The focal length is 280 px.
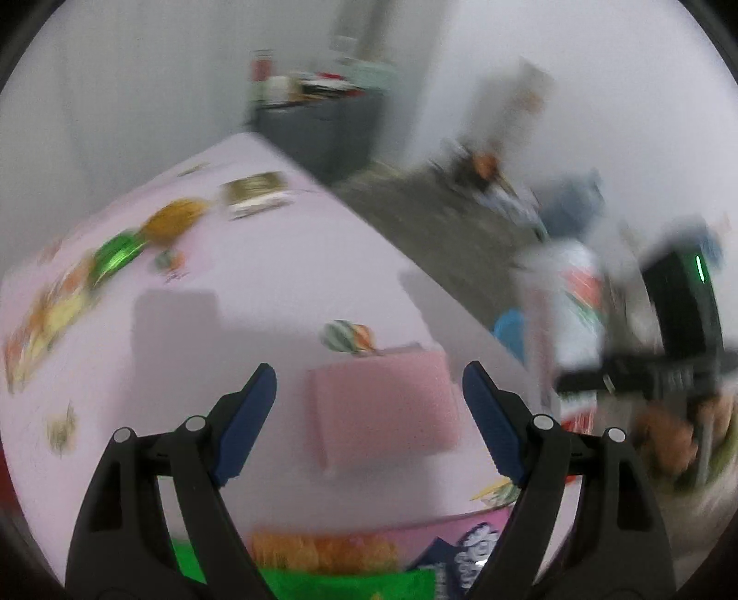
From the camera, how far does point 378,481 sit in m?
0.18

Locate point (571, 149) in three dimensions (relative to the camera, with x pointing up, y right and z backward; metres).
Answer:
(0.765, 1.067, -1.082)

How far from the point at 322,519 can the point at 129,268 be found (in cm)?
32.3

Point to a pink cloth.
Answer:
(384,411)

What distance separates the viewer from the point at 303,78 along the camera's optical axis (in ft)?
2.79

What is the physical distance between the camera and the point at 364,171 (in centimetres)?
130.5

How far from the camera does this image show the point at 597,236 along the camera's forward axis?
1243 millimetres

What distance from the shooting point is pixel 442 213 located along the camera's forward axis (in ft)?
3.99

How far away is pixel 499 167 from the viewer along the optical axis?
1.24 metres

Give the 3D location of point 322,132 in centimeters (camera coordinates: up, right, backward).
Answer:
(58.6, -17.3, -90.6)

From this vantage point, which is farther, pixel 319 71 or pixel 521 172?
pixel 521 172

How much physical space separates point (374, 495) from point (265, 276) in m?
0.23

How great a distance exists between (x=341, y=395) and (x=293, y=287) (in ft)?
0.40

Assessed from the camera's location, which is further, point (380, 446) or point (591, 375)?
point (380, 446)

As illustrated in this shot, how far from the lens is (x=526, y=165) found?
1309 millimetres

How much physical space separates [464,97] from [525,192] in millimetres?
627

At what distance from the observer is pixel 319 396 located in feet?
0.65

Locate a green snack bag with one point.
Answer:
[341, 584]

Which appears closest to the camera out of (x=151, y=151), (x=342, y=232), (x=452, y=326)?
(x=452, y=326)

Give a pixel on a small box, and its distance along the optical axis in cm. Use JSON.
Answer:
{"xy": [256, 193], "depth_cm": 30.9}
